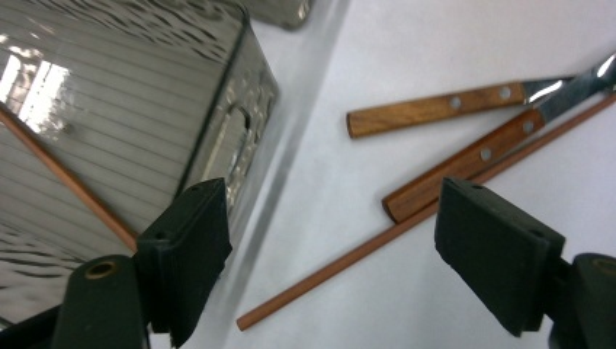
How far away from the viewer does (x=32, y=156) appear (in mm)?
215

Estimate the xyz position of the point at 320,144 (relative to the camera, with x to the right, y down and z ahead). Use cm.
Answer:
(0.8, -1.9, 19.5)

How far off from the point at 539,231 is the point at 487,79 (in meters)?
0.153

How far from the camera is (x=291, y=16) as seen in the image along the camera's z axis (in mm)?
191

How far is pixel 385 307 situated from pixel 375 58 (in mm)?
150

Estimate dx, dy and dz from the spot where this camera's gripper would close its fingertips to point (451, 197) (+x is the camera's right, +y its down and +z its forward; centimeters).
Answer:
(3.2, -0.1, -2.3)

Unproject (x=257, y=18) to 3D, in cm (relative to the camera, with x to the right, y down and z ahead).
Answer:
(-3.2, -10.1, 20.3)

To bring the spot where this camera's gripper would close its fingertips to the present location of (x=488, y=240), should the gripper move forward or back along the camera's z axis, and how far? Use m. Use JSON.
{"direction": "back", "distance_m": 0.037}

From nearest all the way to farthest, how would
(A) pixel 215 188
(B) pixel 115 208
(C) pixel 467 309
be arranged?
(A) pixel 215 188
(C) pixel 467 309
(B) pixel 115 208

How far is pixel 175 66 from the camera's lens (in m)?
0.210

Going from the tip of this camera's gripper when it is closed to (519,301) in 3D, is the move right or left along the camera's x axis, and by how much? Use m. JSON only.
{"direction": "right", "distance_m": 0.037}

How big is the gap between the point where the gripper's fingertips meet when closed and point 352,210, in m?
0.078

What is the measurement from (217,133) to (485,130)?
153 mm

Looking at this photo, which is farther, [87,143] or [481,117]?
[87,143]

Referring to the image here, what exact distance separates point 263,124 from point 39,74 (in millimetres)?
171

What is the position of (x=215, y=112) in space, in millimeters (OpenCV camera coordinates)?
(-37, -25, 126)

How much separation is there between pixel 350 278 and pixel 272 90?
0.120m

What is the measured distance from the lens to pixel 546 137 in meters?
0.179

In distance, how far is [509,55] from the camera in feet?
0.620

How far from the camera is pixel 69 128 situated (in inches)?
8.42

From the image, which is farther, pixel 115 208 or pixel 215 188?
pixel 115 208

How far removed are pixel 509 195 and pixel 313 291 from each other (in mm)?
126

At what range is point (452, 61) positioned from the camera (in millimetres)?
192

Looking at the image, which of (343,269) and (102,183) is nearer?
(343,269)

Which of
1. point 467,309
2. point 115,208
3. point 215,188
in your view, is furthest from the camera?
point 115,208

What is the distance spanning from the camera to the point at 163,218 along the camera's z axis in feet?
0.243

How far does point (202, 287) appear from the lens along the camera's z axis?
8.0cm
